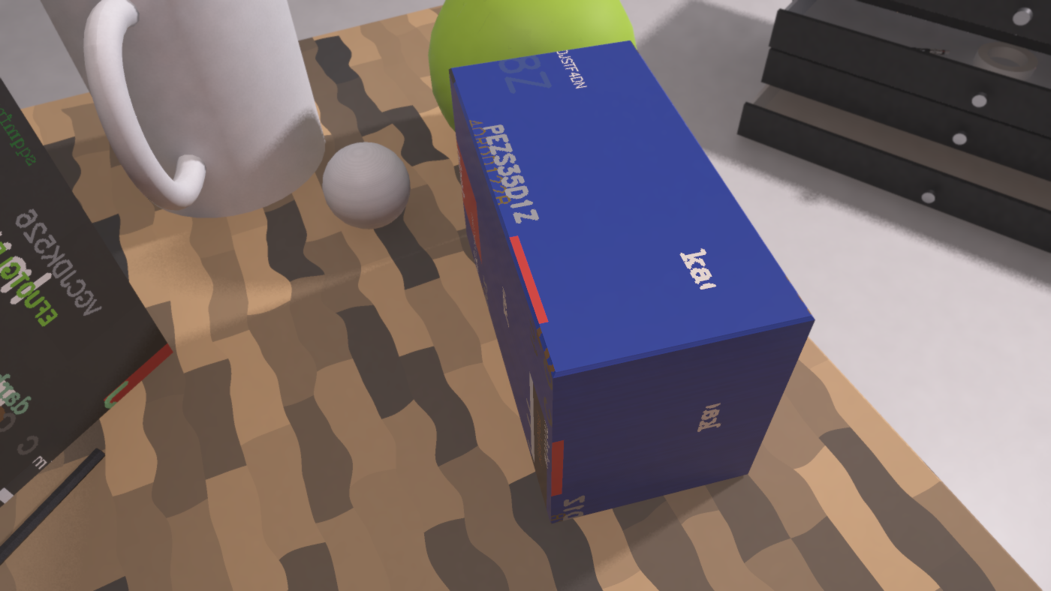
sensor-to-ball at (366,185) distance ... 26.8 cm
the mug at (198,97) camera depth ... 25.8 cm
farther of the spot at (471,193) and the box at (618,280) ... the spot at (471,193)
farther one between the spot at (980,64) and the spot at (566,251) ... the spot at (980,64)
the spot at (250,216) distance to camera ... 29.8 cm
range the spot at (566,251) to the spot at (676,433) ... 5.5 cm
